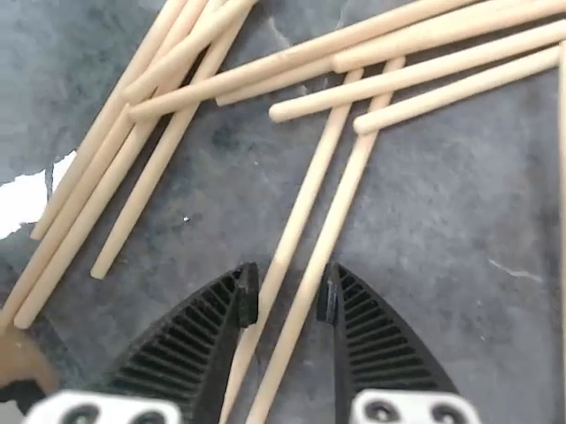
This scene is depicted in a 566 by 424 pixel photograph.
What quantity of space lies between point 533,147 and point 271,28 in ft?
0.315

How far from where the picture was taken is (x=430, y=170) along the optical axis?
0.441ft

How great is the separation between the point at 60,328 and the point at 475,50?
0.165 m

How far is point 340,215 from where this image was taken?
0.430 ft

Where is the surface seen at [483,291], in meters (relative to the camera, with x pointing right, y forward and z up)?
(0.064, 0.135, -0.026)

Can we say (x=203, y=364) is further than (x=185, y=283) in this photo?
No

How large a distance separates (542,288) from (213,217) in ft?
0.372

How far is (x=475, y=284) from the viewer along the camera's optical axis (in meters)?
0.135

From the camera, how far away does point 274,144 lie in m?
0.135

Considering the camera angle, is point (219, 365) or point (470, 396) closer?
point (219, 365)

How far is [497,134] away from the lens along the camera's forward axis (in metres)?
0.134

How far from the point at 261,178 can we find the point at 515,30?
0.317 feet

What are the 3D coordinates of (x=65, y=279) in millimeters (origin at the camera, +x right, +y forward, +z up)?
(-78, 138, -23)

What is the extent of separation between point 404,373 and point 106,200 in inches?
4.12

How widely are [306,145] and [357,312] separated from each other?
58mm

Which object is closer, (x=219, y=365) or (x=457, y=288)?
(x=219, y=365)

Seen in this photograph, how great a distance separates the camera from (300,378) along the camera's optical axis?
5.38 inches

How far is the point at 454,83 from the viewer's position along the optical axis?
127mm

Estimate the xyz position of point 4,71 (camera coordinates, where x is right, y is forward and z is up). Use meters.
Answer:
(-0.099, 0.136, 0.049)

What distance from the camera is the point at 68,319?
0.138m

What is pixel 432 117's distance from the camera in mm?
134
